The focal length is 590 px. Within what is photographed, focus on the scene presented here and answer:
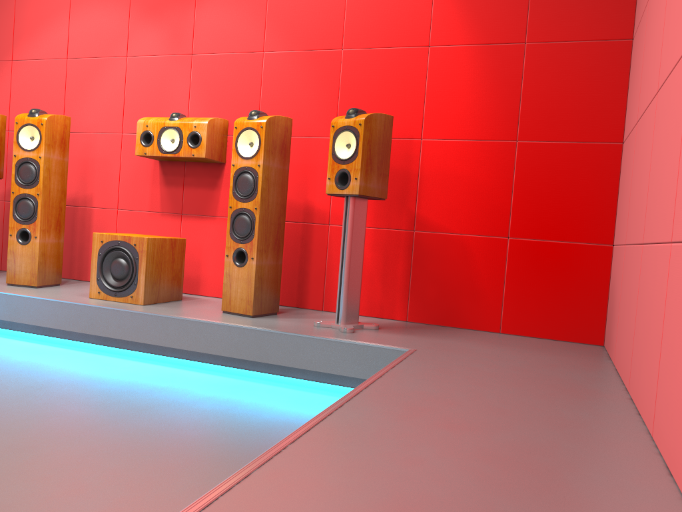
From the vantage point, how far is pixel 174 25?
374 cm

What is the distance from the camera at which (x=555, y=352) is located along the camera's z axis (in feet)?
8.70

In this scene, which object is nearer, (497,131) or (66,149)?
(497,131)

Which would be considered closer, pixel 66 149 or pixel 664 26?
pixel 664 26

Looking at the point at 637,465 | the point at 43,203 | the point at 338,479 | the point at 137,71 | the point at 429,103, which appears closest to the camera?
the point at 338,479

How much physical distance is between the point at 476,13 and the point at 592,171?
102cm

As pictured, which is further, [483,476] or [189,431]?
[189,431]

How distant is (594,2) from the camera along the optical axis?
2.91m

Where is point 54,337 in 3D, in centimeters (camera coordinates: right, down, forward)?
(-161, 46, 333)

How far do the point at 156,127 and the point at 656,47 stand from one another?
264cm

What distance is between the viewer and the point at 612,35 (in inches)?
114

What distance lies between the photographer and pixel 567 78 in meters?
2.96

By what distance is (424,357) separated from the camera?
231cm

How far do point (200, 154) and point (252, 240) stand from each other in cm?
77

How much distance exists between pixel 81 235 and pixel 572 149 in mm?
3127

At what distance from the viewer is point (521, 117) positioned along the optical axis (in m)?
3.04

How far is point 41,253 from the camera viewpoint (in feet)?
11.4

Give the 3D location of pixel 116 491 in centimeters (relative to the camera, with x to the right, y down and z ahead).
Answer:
(-58, 61, 153)

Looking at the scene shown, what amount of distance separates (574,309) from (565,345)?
22 cm

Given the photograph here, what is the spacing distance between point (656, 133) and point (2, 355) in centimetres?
293

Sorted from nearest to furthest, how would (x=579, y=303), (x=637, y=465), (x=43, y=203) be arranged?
(x=637, y=465) < (x=579, y=303) < (x=43, y=203)

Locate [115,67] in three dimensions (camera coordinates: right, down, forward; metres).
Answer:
(-1.49, -1.25, 3.90)

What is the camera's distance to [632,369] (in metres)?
1.94
